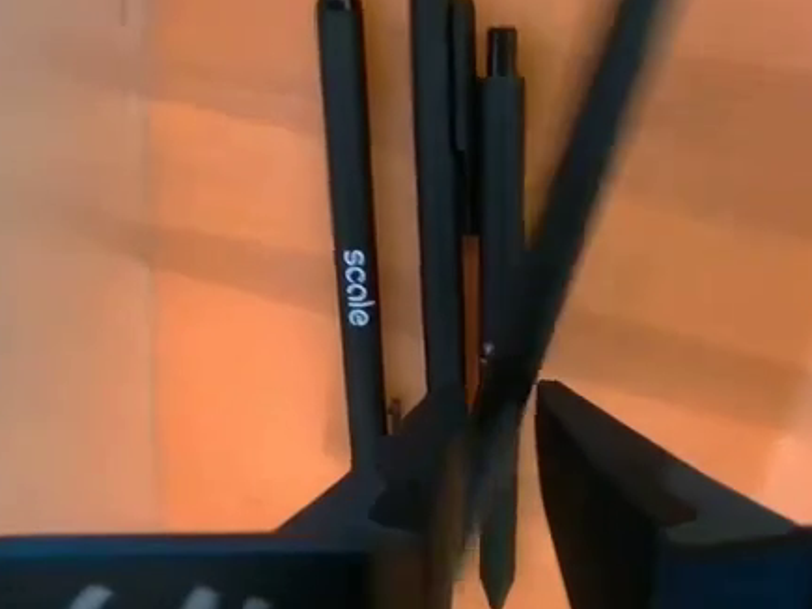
- gap fingertips the slim black pen at (342, 28): 84 millimeters.
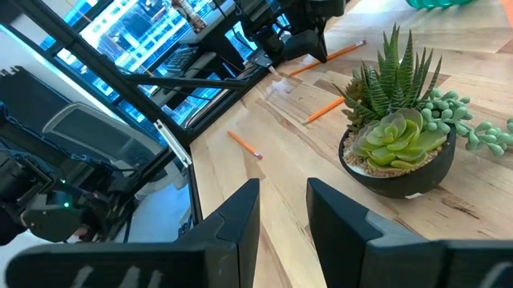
- gap fingertips the plant at (390, 143): 148 millimeters.
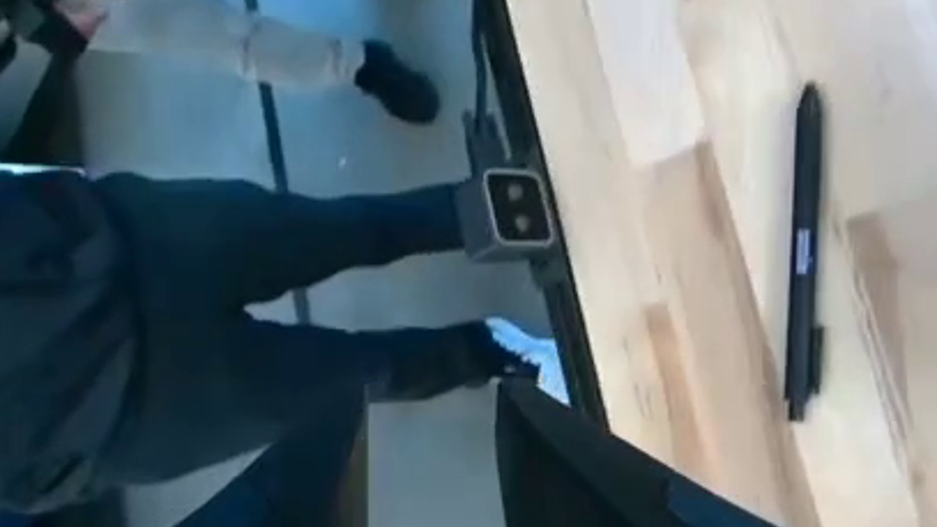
- gap fingertips the black pen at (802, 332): 272 millimeters.
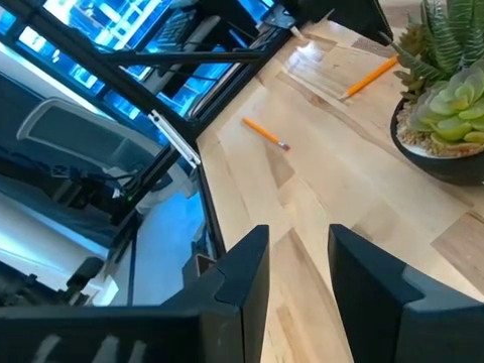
- gap fingertips the plant at (468, 111): 151 millimeters.
